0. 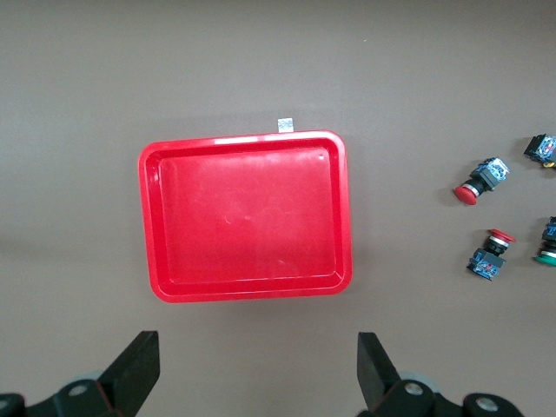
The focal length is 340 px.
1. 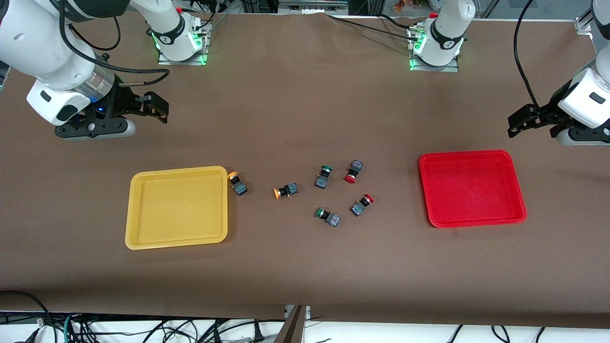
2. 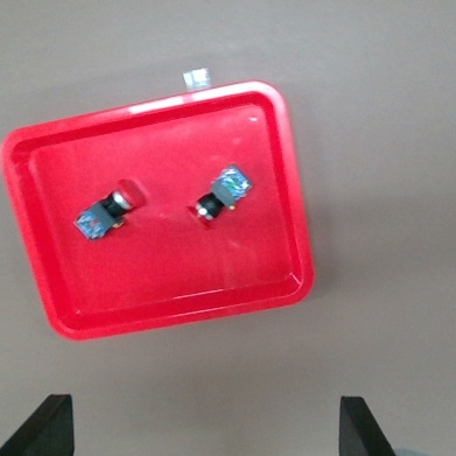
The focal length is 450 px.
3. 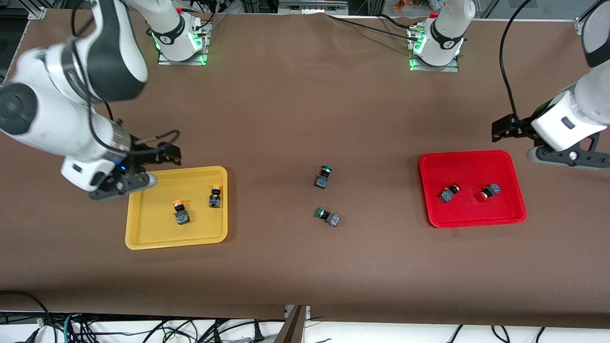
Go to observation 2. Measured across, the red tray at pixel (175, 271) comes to 33.5 cm.
